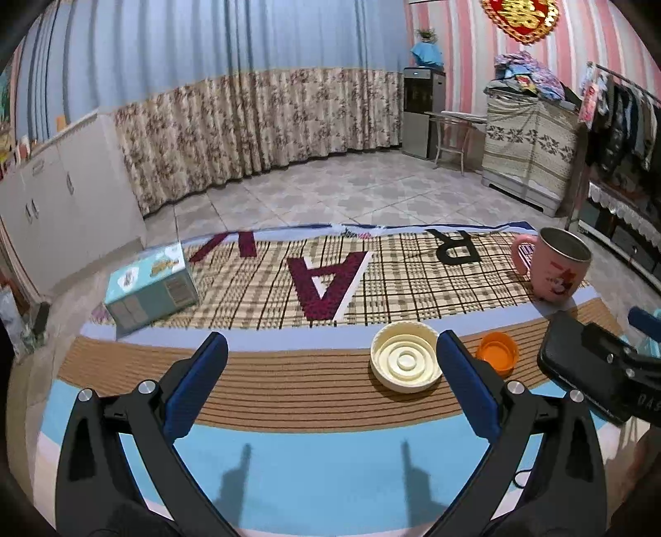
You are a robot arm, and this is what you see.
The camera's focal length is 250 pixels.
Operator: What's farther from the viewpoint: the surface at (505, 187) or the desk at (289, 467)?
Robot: The surface at (505, 187).
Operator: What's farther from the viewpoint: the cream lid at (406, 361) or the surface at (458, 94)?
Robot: The surface at (458, 94).
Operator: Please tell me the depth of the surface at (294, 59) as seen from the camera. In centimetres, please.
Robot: 171 centimetres.
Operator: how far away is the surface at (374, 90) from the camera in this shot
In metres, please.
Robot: 2.23 metres.
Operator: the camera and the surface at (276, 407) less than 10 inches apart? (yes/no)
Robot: Yes.
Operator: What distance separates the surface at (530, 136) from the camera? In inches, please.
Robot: 50 inches.
